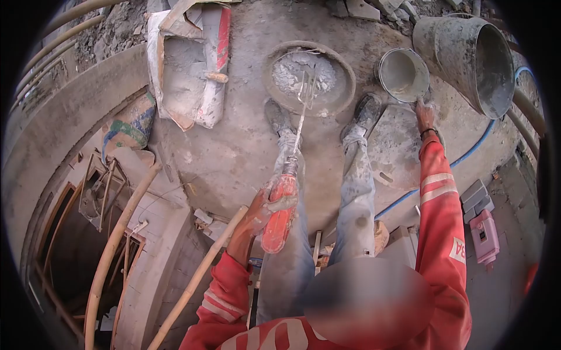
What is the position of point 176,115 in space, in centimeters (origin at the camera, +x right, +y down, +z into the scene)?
(-45.8, -28.7, 69.0)

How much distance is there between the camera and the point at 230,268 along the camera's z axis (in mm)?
312

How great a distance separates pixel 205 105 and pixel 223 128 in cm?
22.7

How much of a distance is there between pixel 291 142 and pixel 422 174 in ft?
1.75

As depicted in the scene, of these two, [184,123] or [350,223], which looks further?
[184,123]

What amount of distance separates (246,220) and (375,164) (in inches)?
32.03

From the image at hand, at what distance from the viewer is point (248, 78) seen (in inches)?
26.94

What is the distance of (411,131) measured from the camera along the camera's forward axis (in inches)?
26.86

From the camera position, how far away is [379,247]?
1129mm

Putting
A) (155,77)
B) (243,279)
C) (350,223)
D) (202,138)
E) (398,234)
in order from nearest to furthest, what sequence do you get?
(243,279) → (350,223) → (155,77) → (202,138) → (398,234)

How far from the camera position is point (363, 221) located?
1.575 ft

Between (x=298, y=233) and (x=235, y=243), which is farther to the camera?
(x=298, y=233)

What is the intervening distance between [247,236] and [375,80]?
0.73m

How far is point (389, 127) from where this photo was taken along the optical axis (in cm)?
69.8

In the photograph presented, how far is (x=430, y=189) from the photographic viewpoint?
27.3 centimetres

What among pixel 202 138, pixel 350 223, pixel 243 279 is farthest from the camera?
pixel 202 138

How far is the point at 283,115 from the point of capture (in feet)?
2.40

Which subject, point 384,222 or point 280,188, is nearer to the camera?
point 280,188

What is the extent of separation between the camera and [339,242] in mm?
512

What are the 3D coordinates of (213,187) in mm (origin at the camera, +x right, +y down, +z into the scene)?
(-500, 75, 1367)

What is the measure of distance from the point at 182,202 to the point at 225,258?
1496mm

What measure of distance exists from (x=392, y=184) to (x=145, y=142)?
4.522ft

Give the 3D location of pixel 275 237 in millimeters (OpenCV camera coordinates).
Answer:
(-2, 116, 337)
